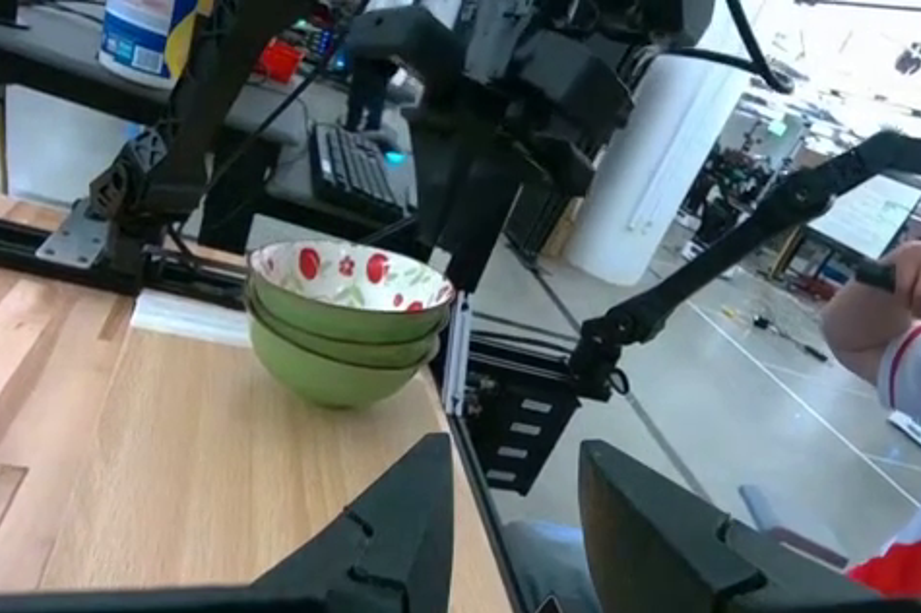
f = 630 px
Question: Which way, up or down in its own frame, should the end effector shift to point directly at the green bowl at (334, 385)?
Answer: down

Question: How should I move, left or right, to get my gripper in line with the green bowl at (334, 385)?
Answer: left

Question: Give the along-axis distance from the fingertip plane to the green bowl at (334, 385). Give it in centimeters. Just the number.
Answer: 22.3

